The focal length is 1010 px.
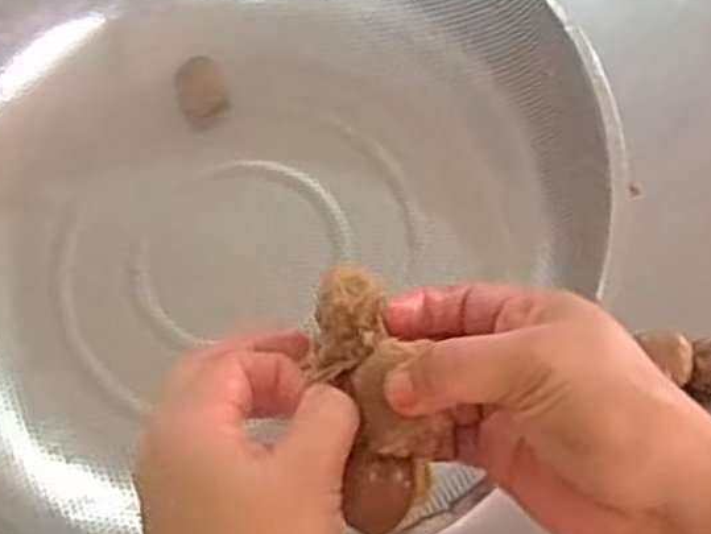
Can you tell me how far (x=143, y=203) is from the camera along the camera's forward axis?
605 millimetres

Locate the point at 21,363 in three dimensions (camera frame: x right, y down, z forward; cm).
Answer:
(-18.4, 5.3, 55.5)

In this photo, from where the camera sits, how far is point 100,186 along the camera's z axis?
1.990 feet

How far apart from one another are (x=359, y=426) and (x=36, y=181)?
32.3cm

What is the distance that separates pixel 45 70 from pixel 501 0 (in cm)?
28.6

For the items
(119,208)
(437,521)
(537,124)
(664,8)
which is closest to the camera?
(437,521)

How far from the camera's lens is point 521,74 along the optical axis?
21.32 inches

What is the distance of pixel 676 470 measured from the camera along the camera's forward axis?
0.313 m

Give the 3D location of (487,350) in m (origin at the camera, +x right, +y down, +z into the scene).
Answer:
(0.043, 0.027, 0.335)

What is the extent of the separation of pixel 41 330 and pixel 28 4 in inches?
7.86

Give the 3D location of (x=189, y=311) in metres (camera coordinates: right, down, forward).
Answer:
(-0.096, 0.025, 0.578)

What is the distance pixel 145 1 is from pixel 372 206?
204 mm

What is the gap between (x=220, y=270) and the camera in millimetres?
589

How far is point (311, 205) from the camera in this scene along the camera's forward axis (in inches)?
23.71

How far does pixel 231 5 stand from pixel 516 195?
0.768ft

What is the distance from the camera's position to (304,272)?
1.919 ft

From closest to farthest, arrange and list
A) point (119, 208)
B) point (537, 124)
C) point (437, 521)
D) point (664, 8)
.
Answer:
point (437, 521) → point (537, 124) → point (119, 208) → point (664, 8)

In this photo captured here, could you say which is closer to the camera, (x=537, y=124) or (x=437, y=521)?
(x=437, y=521)

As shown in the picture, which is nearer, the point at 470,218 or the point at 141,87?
the point at 470,218

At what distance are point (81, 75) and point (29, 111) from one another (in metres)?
0.040

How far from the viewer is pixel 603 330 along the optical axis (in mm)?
338

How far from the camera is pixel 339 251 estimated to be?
1.929 ft
